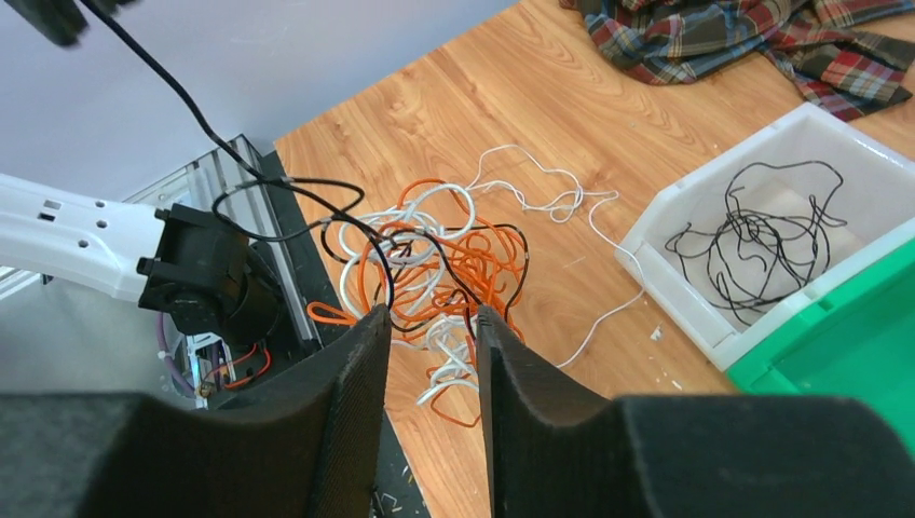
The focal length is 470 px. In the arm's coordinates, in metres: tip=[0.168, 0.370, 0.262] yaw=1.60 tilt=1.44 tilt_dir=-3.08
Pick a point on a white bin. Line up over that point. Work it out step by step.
White bin: at (808, 135)
Spot straight below the gripper: (522, 454)
Error right in the picture ≈ 0.244 m
Error up in the picture ≈ 0.207 m
Picture right, in the arm's axes = (cos(yaw), sin(yaw)) = (cos(1.60), sin(1.60)) = (-0.029, 1.000)
Picture up, in the arm's axes = (-sin(yaw), cos(yaw)) = (-1.000, -0.029)
Move = error right * picture right + error up * picture up = 0.244 * (-0.029, 1.000) + 0.207 * (-1.000, -0.029) = (-0.214, 0.238) m
Goal = tip + move = (0.168, 0.370) + (-0.214, 0.238) = (-0.046, 0.608) m
Length of the move = sqrt((-0.214)^2 + 0.238^2) = 0.320 m
Lined up to begin with (within 0.02 m)? 0.320 >= 0.02, so no
